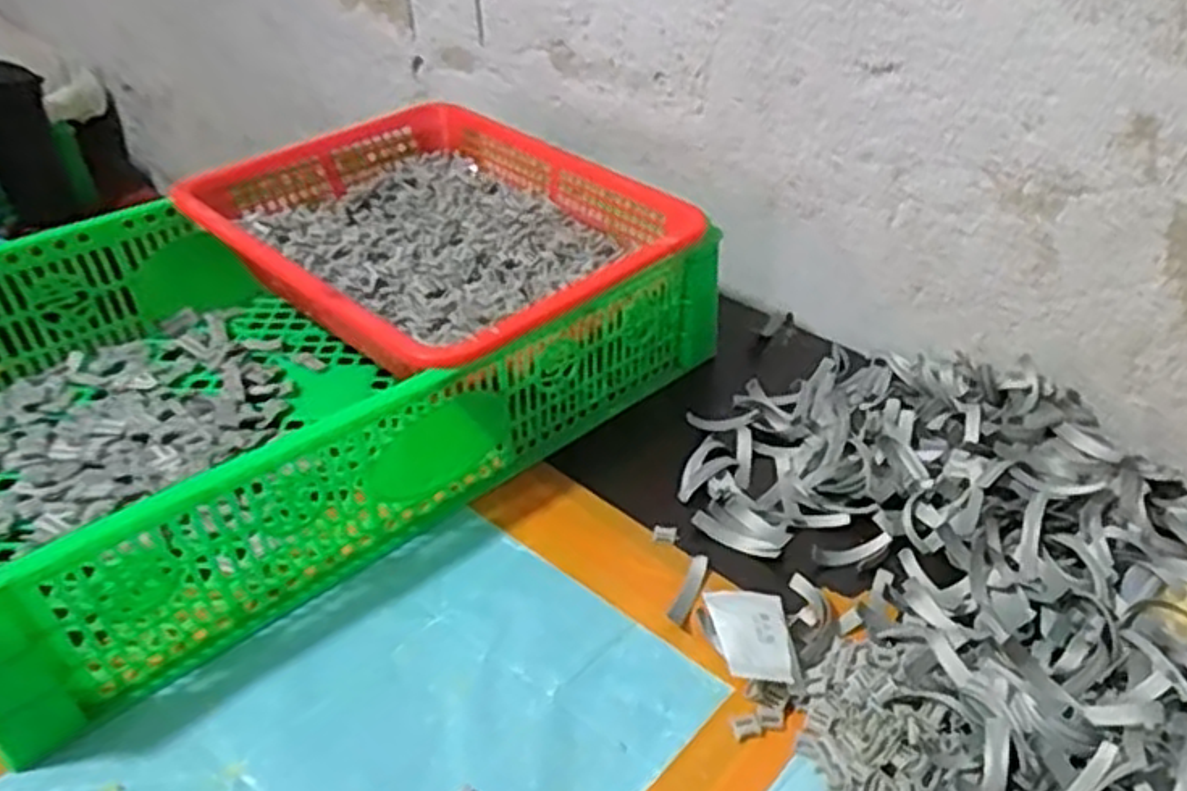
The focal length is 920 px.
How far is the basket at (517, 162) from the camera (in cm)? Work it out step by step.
Edge pixels: (169, 192), (707, 229)
Actual size ≈ 36.7 cm
Size in pixels = sqrt((707 - 169)^2 + (229 - 192)^2) = 539 px
Depth = focal length * actual size / size in pixels = 920 * 36.7 / 539 = 62.6 cm
